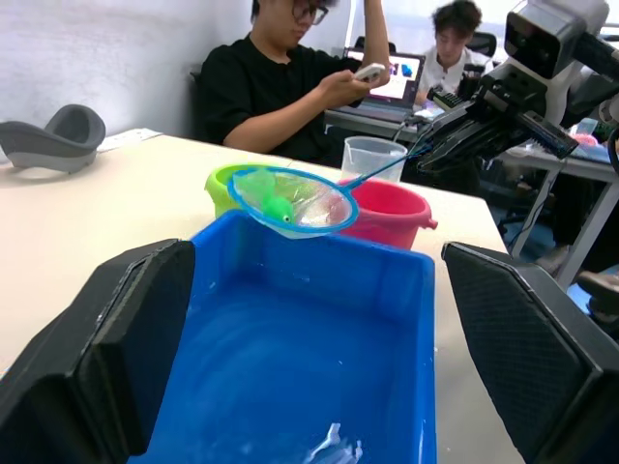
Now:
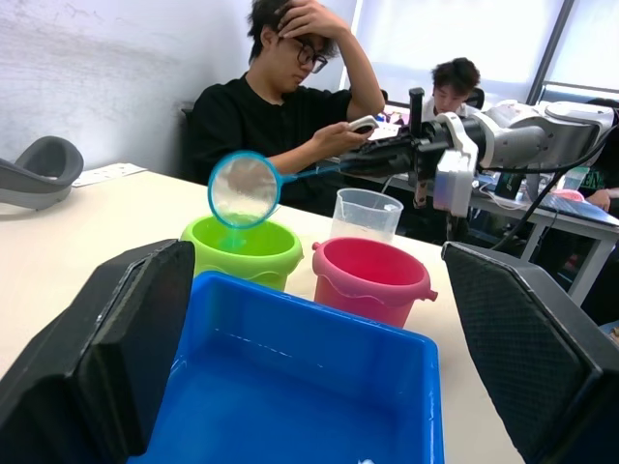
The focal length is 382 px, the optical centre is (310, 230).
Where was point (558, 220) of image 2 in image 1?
[571, 166]
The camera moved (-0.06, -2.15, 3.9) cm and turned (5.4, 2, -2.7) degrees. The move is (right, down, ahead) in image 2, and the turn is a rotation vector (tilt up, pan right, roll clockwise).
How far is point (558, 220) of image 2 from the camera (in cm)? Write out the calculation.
Match in image 1: (571, 166)
Lens distortion: small
Without the rotation = (571, 166) rotated by (-5.4, -2, 2.7) degrees = (551, 215)
Parallax in x = 551 - 558 = -7 px, too small to triangulate
Estimated depth: about 112.9 cm
